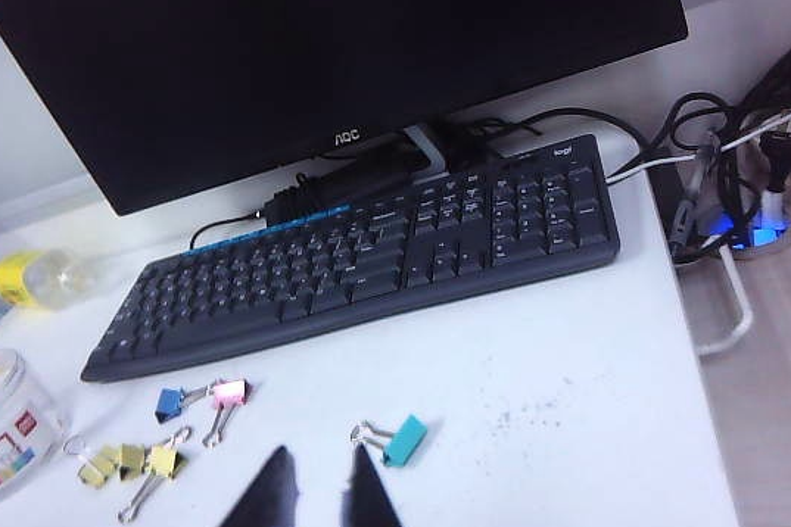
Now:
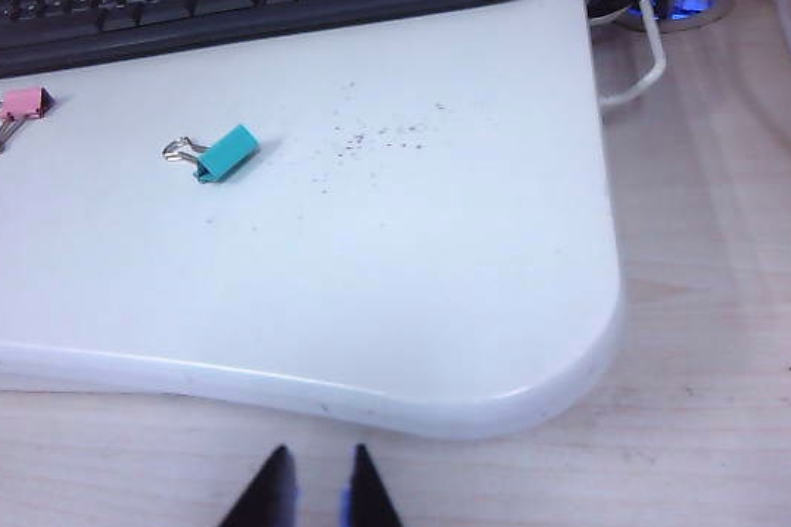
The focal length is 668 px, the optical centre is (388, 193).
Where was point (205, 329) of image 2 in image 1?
out of view
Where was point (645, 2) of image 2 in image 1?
[725, 249]
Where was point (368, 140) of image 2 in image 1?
[514, 418]
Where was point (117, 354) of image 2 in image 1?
out of view
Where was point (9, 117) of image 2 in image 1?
[220, 406]
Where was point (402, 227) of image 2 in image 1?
[559, 507]
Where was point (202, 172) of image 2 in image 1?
[386, 459]
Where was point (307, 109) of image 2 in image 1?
[457, 387]
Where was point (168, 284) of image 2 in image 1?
out of view
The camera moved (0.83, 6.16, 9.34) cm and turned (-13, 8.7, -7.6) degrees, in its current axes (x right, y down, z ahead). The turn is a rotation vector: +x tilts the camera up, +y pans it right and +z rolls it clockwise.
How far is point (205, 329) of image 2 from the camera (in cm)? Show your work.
Same point in image 1: out of view, so can't triangulate
Depth by eye ≈ 21.9 cm
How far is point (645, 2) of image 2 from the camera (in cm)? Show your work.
Same point in image 1: (725, 249)
Lens distortion: small
Without the rotation = (725, 249) rotated by (13, -8.7, 7.6) degrees = (606, 133)
Disparity in y = 133 - 2 = 131 px
Pixels from centre = 133 - 193 = -60 px
Depth = (focal length * move down - pixels from centre * move ahead) / disparity = (668 * 6.16 - (-60) * 9.34) / 131 = (4114.88 - (-560.4)) / 131 = 4675.28 / 131 = 35.7 cm
